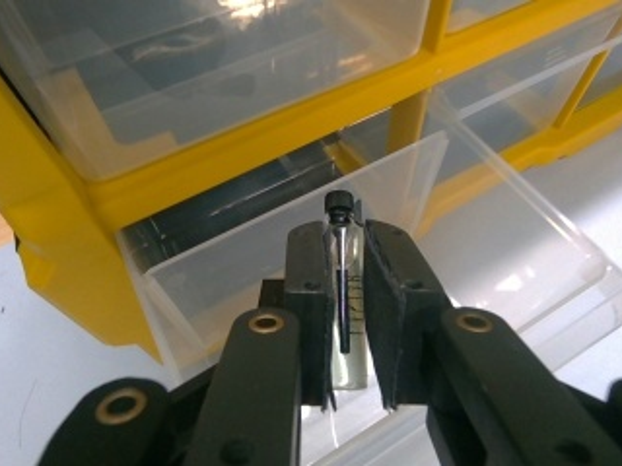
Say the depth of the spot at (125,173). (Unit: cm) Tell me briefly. The range from the camera to the spot at (125,173) is 11.6 centimeters.
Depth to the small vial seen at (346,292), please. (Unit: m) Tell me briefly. In this image, the depth of the small vial seen at (346,292) is roughly 0.089 meters.
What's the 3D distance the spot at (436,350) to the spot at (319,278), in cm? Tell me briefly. The distance from the spot at (436,350) to the spot at (319,278) is 2.4 centimeters.
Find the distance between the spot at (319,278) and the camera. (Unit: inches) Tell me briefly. Relative to the camera, the spot at (319,278) sits at a depth of 3.1 inches.
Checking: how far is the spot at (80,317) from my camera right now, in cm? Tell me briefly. The depth of the spot at (80,317) is 13.0 centimeters.
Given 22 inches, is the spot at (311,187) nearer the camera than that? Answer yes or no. Yes.
